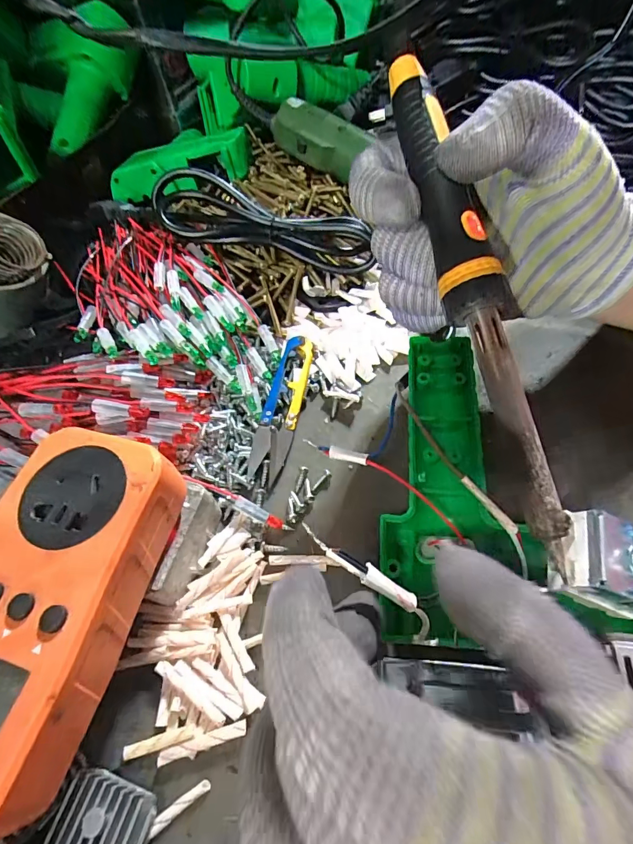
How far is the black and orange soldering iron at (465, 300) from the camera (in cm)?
16.3
